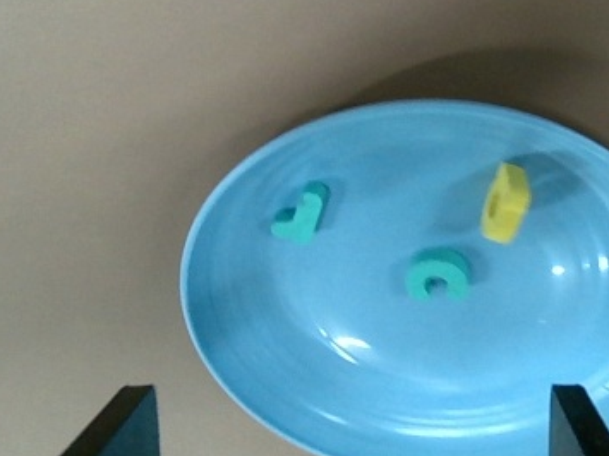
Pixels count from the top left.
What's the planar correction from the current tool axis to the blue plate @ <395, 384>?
The alignment correction needed for the blue plate @ <395, 384> in gripper coordinates is 1 cm to the right and 6 cm down.
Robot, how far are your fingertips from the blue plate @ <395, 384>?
The separation between the fingertips and the blue plate @ <395, 384> measures 14 cm.
